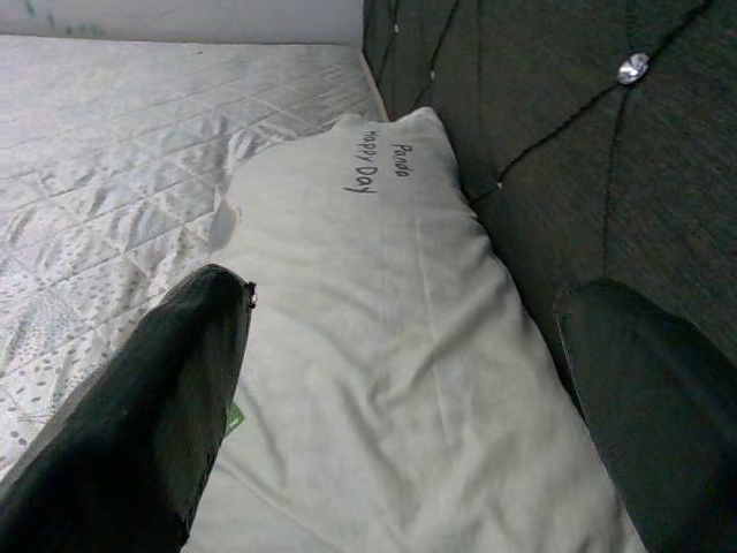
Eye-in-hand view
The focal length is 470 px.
**In this picture, how far from the camera is the surface at column 311, row 401? [millimetres] A rough figure will do. Leave out the unit.**
325

**Is the surface at column 359, row 331 nearer the camera than the surface at column 160, row 308, or is it the reverse?**
surface at column 160, row 308

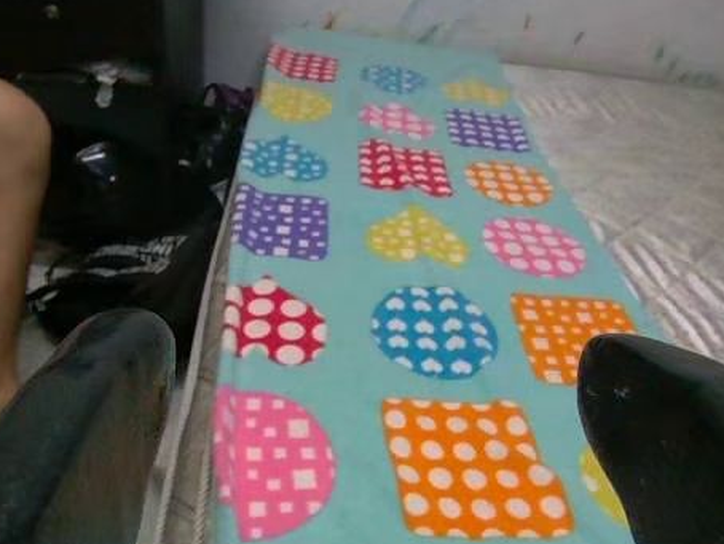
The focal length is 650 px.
**In this picture, how far from the camera is the surface at column 463, row 130? [millimetres] A rough figure will do. Leave out the unit.**
1103

**Is the surface at column 40, row 305 nearer the camera than the surface at column 723, row 482, or is it the reverse?**
surface at column 723, row 482

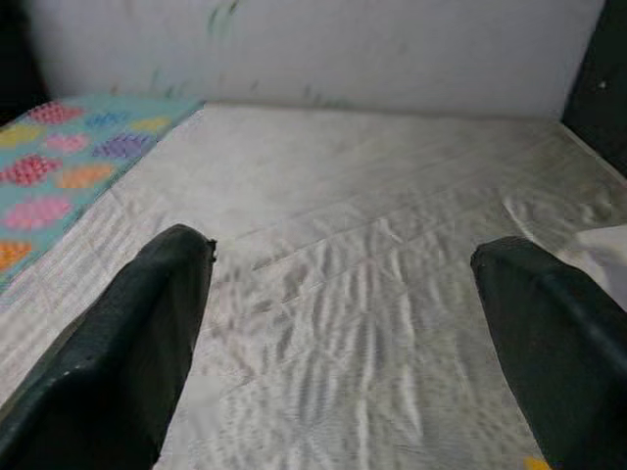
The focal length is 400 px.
**In this picture, how far from the camera is the surface at column 400, row 241? [millimetres] A rough figure will do. Leave out the unit.**
792

**Is the surface at column 244, row 172 nearer the camera than the surface at column 322, row 125, or is it the reverse?**
surface at column 244, row 172

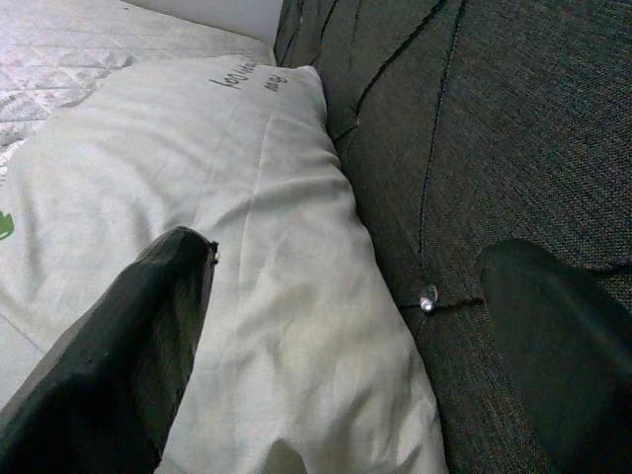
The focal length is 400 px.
**In this picture, how far from the camera is the surface at column 504, row 319? [millimetres] A rough figure will do. Leave out the unit.**
91

**Is the surface at column 179, row 177 nearer the camera than the surface at column 601, row 388, or is it the reverse?**
surface at column 601, row 388

